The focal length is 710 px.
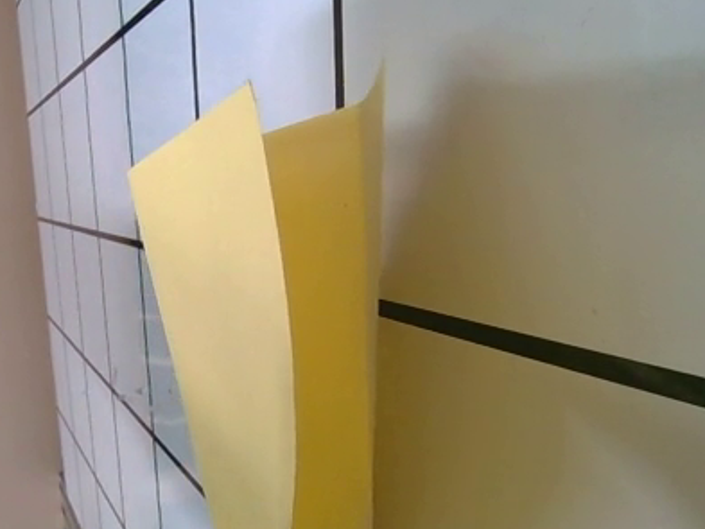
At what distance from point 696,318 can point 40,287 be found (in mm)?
730

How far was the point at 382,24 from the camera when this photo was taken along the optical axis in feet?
0.496

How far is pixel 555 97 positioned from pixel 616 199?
0.76 inches

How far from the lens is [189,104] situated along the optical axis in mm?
258

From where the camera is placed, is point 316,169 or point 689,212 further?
point 316,169

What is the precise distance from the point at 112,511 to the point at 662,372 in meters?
0.477

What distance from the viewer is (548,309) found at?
0.387 ft

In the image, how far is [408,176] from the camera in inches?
5.82

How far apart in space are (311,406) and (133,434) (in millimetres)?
303

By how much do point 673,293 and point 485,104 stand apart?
4.7 cm

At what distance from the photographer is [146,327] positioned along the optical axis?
0.346 metres

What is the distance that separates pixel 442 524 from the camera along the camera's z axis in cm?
14.6

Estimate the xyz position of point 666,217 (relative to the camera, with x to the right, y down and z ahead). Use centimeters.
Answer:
(4.1, -0.6, 9.9)

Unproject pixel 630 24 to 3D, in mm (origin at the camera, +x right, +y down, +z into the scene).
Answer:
(37, -32, 102)

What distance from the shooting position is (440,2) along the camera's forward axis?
0.135 metres

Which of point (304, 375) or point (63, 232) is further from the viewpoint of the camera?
point (63, 232)

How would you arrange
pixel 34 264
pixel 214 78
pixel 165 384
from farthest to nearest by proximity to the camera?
pixel 34 264 > pixel 165 384 > pixel 214 78

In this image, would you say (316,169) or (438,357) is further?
(438,357)

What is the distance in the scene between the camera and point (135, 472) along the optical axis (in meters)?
0.402

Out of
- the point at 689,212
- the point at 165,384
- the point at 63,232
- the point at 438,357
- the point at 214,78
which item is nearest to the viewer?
the point at 689,212

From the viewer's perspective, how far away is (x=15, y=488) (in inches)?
28.95

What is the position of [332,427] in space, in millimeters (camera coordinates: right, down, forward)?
(-4, 30, 129)
